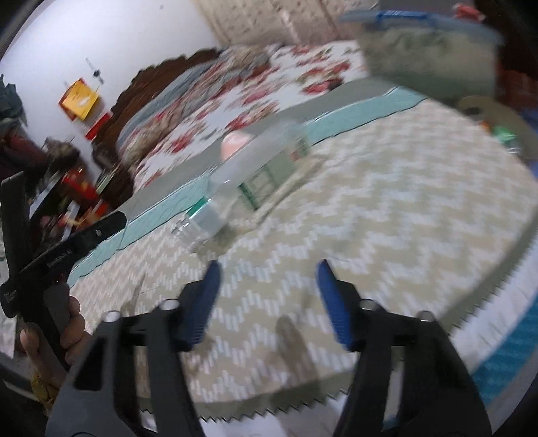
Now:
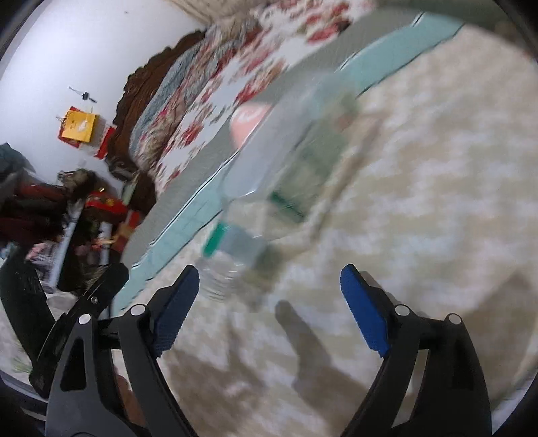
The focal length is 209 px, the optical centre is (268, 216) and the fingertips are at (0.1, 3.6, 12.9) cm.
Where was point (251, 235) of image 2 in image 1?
[218, 216]
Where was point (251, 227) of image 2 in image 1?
[219, 213]
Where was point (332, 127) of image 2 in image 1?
[288, 157]
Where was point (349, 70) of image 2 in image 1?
[318, 124]
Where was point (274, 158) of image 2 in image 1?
[246, 168]
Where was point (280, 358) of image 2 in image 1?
[222, 301]
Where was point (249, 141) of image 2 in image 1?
[232, 156]
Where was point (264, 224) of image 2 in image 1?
[228, 213]
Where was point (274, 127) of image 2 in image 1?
[250, 152]
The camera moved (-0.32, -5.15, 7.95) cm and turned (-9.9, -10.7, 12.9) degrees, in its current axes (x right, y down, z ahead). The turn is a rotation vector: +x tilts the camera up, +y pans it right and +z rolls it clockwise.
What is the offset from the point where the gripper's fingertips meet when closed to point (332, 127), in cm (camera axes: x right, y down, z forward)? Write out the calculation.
Match in image 1: (288, 157)
Lens distortion: too large to triangulate
Depth by eye ≈ 13.1 cm
Right of the camera ≈ 4.4 cm
Down from the camera ≈ -6.2 cm
Offset = (right, down, depth) − fingertips = (4.4, -6.2, 13.1) − (0.1, 3.6, 12.9) = (4.3, -9.8, 0.2) cm
If I closed now, would that point be between the fingertips? no
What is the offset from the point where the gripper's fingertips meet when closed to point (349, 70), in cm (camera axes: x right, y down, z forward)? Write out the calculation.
Match in image 1: (318, 124)
Lens distortion: too large to triangulate
Depth by eye ≈ 20.2 cm
Right of the camera ≈ 10.3 cm
Down from the camera ≈ -18.6 cm
Offset = (right, down, depth) − fingertips = (10.3, -18.6, 20.2) − (0.1, 3.6, 12.9) = (10.2, -22.2, 7.3) cm
If I closed now, would that point be between the fingertips? no
